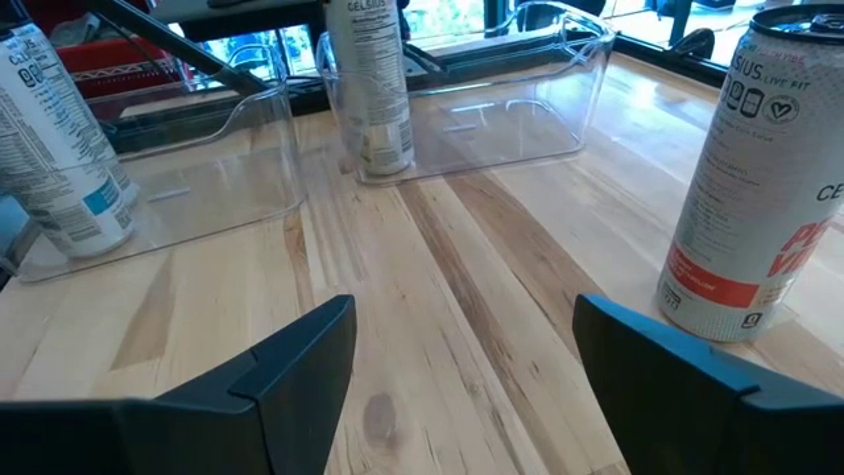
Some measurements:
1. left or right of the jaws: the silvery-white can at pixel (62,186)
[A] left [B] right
A
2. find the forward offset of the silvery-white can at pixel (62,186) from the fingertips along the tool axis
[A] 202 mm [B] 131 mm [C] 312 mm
A
